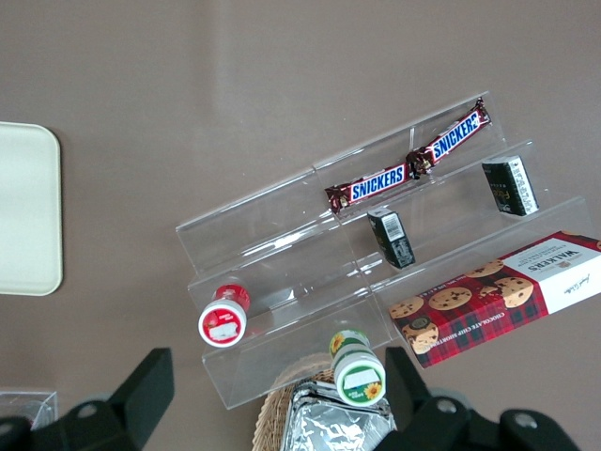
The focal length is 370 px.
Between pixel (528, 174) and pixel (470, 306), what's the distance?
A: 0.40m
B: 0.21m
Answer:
B
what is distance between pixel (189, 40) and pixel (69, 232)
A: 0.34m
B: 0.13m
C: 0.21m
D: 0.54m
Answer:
A
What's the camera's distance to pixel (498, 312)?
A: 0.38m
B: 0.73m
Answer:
A
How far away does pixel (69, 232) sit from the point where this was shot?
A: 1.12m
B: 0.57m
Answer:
B
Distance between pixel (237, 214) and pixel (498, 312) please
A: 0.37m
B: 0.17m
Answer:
A
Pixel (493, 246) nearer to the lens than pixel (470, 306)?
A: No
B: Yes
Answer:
A
